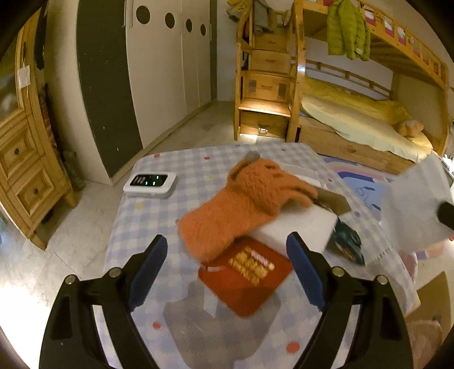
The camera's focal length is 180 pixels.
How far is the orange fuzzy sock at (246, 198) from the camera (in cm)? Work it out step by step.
Physical size: about 13.8 cm
Opposite edges: (180, 235), (290, 174)
Size in pixels = sqrt((290 - 180)^2 + (235 - 174)^2) = 126 px
Depth = focal length * physical size / size in pixels = 180 * 13.8 / 126 = 19.7 cm
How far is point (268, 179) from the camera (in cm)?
17.9
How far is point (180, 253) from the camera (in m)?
0.206
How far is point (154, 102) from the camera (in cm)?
117.6
